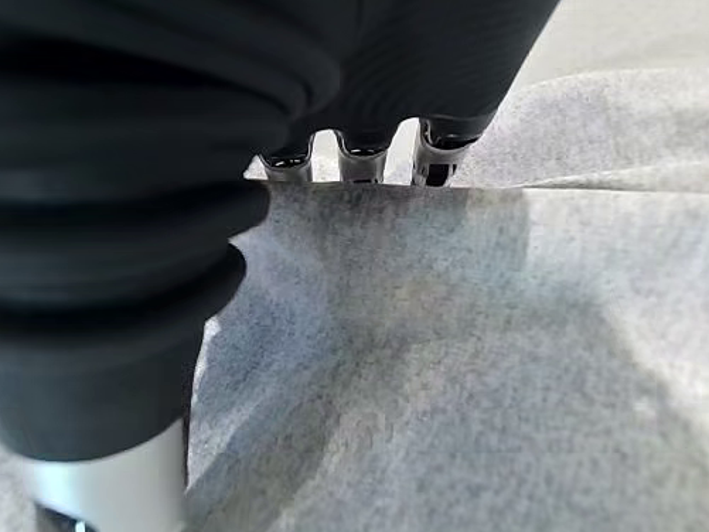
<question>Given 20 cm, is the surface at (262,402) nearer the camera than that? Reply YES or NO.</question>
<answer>YES</answer>
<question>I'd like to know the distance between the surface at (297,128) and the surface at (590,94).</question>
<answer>~10.3 cm</answer>
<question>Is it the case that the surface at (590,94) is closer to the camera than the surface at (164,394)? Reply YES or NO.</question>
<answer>NO</answer>
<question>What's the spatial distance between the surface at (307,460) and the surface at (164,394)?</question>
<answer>About 5.6 cm apart.</answer>
